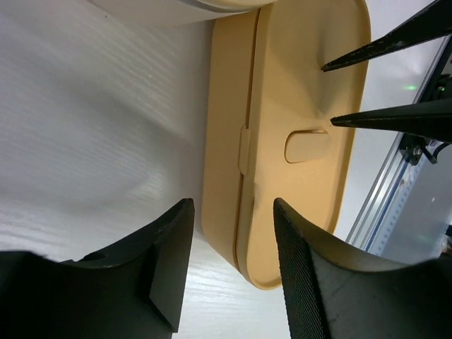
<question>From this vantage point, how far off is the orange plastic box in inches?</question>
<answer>5.9 inches.</answer>
